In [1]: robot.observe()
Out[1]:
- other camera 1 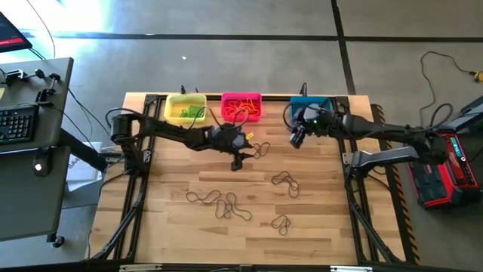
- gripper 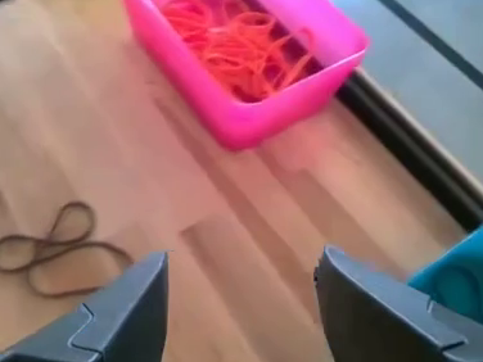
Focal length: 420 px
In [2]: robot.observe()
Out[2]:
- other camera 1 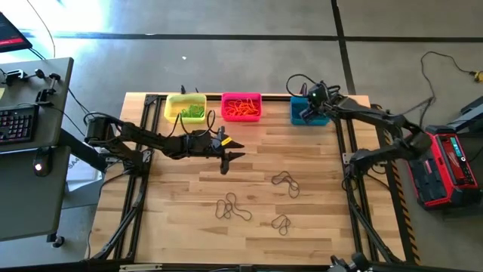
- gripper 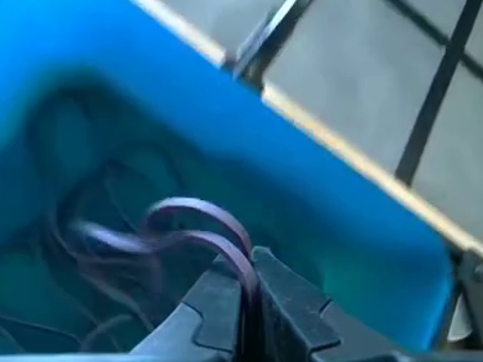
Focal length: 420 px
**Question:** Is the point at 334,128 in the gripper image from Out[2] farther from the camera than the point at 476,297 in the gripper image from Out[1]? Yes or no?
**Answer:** yes

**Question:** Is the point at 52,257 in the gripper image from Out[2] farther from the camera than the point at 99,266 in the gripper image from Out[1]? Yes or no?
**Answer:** no

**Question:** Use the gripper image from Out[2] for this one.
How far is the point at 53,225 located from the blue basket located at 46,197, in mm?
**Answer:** about 13 mm

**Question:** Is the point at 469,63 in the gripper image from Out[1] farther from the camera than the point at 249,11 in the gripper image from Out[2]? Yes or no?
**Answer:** yes

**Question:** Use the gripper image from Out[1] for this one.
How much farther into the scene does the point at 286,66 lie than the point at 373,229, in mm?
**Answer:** about 48 mm

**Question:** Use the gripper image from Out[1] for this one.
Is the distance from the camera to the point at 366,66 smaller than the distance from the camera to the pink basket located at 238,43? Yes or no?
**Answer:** no

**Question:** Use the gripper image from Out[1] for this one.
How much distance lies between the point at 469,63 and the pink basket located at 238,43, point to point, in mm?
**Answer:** about 1698 mm

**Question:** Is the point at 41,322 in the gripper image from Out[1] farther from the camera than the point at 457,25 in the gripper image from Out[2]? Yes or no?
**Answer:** no

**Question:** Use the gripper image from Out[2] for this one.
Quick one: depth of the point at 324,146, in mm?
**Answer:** about 157 mm

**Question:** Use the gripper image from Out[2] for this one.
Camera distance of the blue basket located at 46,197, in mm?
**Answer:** about 173 mm

